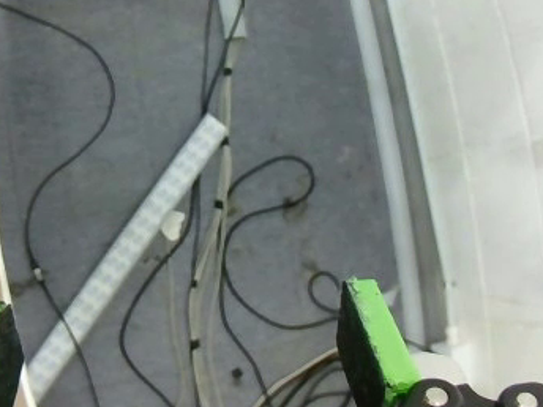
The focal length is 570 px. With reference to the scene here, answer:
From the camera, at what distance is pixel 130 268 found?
1.177 meters

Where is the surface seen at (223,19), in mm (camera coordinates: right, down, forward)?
(-109, -432, 1301)

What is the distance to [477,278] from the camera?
51.03 inches

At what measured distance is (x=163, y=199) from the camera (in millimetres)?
1204

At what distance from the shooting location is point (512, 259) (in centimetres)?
119.3

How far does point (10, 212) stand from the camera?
108.4 centimetres

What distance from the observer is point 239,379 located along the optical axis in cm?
125.8

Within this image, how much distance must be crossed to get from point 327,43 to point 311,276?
0.580m

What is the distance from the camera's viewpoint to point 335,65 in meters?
1.414

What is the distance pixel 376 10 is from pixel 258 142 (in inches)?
18.95

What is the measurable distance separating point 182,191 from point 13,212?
0.361 meters

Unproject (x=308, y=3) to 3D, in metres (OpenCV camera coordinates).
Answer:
(0.101, -0.504, 1.398)

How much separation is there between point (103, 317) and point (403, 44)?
0.967m

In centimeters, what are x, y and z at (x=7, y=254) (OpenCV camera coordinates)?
(-53.1, 11.1, 107.6)

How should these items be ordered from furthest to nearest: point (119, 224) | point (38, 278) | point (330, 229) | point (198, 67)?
point (330, 229) → point (198, 67) → point (119, 224) → point (38, 278)

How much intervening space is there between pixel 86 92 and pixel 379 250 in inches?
31.47

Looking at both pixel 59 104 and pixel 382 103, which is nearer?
pixel 59 104

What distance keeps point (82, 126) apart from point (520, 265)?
986 mm

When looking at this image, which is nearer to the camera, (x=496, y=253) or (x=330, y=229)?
(x=496, y=253)

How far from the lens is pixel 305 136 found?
1.365 metres

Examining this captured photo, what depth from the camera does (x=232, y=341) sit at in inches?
49.57

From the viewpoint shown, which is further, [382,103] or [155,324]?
[382,103]

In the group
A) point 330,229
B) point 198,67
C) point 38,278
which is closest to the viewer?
point 38,278
